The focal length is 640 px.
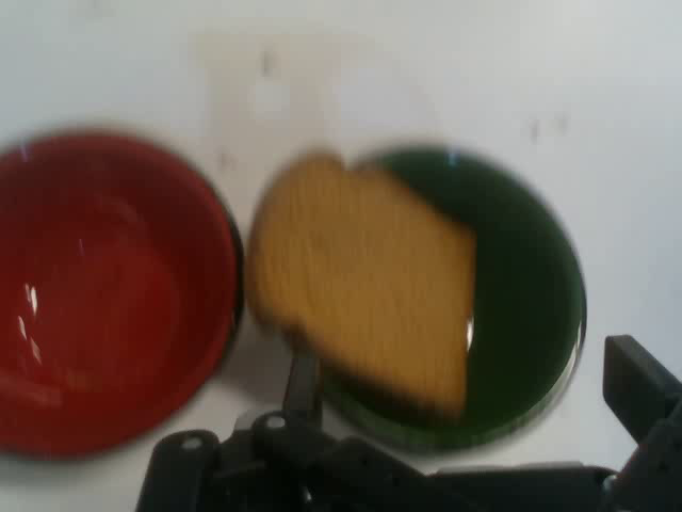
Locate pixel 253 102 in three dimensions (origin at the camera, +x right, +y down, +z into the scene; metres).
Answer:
(-0.056, -0.097, 0.411)

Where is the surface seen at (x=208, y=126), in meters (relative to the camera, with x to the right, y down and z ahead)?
(-0.083, -0.080, 0.402)

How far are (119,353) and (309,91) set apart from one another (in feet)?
0.660

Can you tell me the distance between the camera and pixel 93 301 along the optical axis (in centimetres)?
33.6

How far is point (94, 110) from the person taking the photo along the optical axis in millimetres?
398

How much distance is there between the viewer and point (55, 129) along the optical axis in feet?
1.283

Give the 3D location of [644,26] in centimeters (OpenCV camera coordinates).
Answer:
(21.5, -16.3, 46.3)

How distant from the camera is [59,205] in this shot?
0.322 meters

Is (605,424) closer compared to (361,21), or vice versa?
(605,424)

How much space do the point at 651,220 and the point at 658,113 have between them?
8.0cm

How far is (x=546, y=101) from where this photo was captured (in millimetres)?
435

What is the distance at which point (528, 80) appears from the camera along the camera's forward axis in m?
0.438

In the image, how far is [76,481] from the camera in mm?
333

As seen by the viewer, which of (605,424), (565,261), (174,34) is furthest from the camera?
(174,34)

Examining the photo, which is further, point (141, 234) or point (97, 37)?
point (97, 37)

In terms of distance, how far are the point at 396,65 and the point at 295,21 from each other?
0.074m

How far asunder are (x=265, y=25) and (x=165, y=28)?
65 millimetres

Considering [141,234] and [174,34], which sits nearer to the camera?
[141,234]

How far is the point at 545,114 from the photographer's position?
0.431 m

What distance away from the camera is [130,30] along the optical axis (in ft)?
1.370

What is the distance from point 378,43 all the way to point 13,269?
10.43 inches

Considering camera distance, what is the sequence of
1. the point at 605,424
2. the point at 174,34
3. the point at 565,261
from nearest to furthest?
the point at 565,261 < the point at 605,424 < the point at 174,34

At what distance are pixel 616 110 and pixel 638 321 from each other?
0.146m
